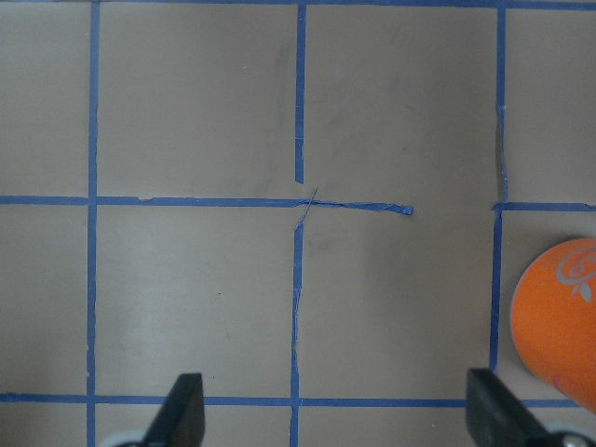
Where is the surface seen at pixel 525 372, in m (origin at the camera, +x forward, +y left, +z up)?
(0.519, -0.273, -0.178)

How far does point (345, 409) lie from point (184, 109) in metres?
0.405

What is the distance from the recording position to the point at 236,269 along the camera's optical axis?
514 millimetres

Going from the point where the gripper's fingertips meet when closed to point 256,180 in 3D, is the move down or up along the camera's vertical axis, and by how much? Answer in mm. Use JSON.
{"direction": "up", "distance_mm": 111}

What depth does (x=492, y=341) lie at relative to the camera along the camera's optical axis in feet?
1.700

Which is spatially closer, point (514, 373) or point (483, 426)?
point (483, 426)

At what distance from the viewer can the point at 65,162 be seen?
20.03 inches

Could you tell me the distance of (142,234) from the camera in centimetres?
51.2

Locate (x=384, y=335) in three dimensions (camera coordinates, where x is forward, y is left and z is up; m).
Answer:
(0.517, -0.101, -0.132)

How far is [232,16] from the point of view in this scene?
1.659 feet

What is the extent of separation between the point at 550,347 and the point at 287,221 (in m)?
0.305

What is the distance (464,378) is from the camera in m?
0.519

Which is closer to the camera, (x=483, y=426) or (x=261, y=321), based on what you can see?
(x=483, y=426)

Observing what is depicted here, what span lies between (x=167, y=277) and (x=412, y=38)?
0.404 meters

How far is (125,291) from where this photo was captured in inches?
20.23

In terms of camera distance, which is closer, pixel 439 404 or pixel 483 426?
pixel 483 426

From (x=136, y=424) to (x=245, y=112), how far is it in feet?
1.296

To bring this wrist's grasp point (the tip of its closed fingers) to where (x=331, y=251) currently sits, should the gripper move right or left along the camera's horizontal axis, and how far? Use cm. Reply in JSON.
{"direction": "right", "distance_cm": 2.7}

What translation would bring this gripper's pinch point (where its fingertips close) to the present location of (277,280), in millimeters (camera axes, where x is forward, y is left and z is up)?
(354, 39, -9)

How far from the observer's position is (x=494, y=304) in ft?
1.696

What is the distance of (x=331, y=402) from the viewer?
1.700 ft

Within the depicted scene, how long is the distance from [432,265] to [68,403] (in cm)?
46.7

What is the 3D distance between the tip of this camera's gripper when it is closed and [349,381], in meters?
0.384

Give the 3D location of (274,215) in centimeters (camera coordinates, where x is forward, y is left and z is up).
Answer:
(51.2, 3.0, 1.1)

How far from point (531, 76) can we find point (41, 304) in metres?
0.641
